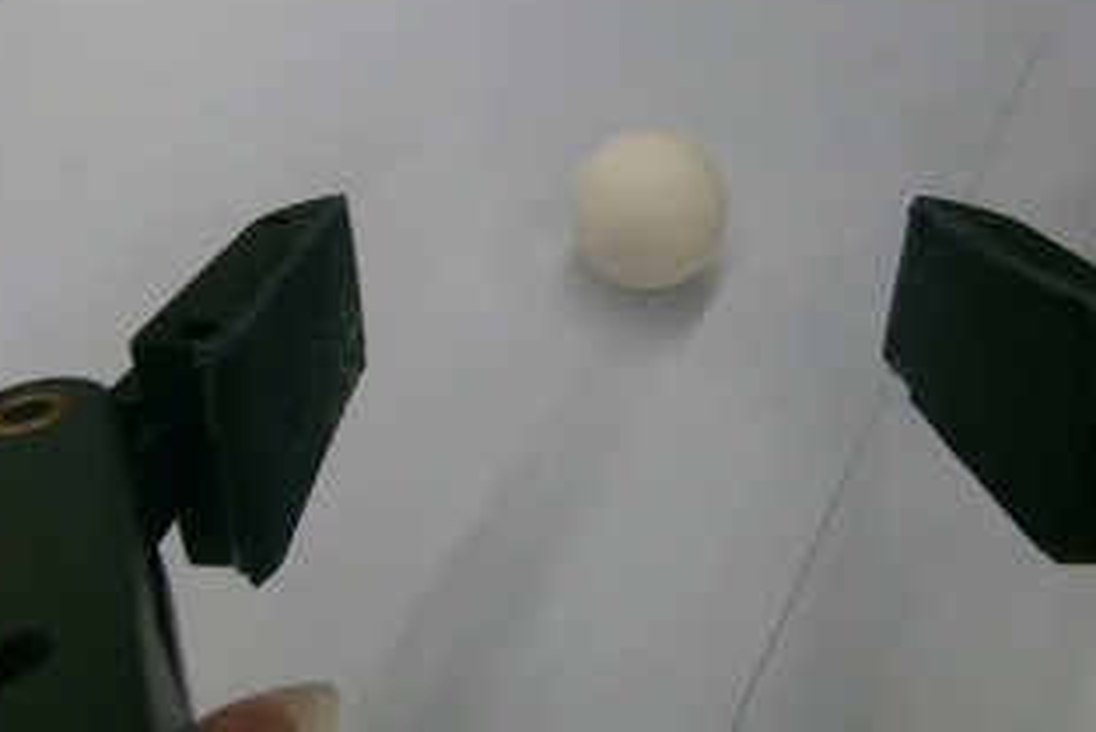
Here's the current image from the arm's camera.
Prompt: How far is the cream-white ball from where the picture was taken, in mm? No need to be exact.
Response: around 176 mm

Prompt: the cream-white ball, width
I need it in mm. No need to be exact.
Response: around 38 mm

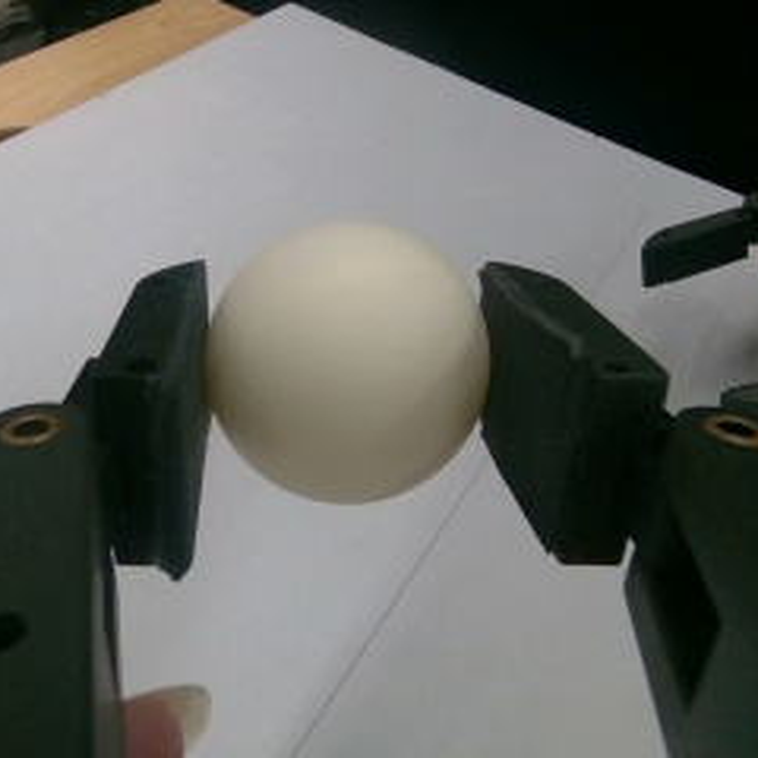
Prompt: How far is the cream ball from where the picture was taken, in mm? No need to be exact.
Response: around 99 mm

Prompt: the cream ball, width
I need it in mm. No need to be exact.
Response: around 44 mm

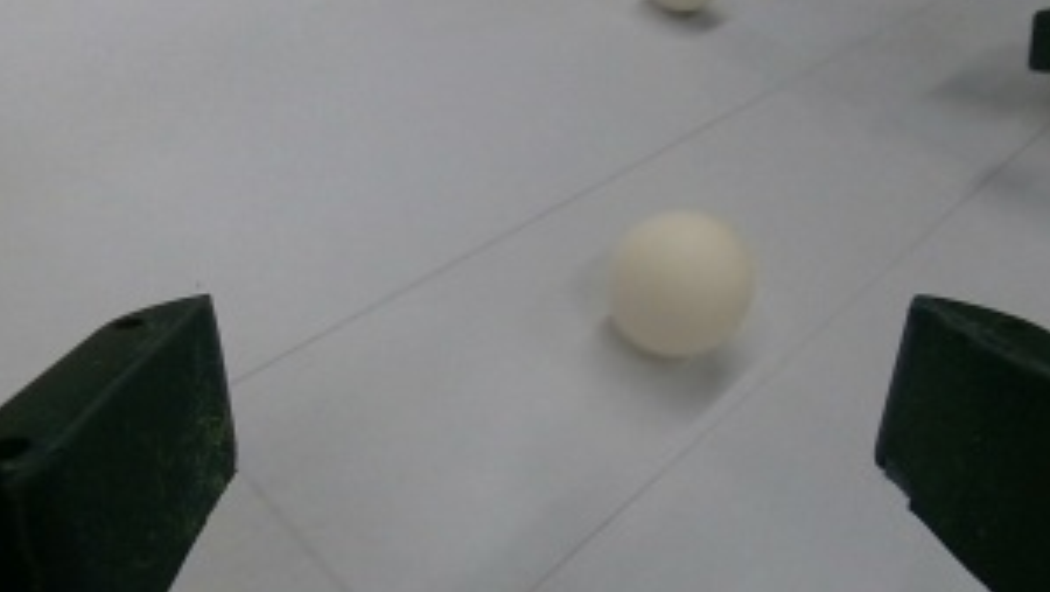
Prompt: How far is the cream-white ball seen at x=680, y=260 from where the picture was taken, in mm? No need to be exact.
Response: around 198 mm

